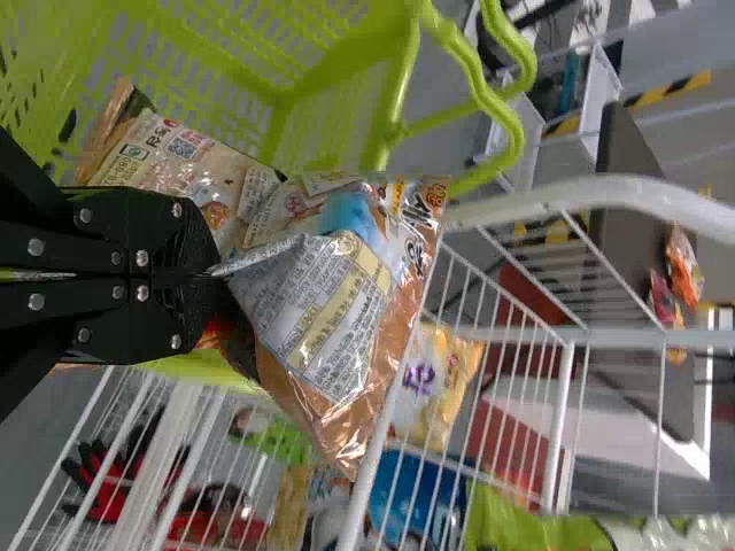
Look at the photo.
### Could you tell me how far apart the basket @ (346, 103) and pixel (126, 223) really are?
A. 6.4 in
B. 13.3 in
B. 13.3 in

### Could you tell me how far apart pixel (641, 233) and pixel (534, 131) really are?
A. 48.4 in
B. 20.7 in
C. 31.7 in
A. 48.4 in

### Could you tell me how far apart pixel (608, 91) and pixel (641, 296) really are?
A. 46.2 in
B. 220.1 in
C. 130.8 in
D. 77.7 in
A. 46.2 in

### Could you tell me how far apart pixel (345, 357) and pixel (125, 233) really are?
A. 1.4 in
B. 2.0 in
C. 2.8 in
C. 2.8 in

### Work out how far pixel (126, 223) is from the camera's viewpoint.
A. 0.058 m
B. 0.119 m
B. 0.119 m

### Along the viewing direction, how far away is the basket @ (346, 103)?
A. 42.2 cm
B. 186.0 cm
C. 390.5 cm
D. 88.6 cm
A. 42.2 cm

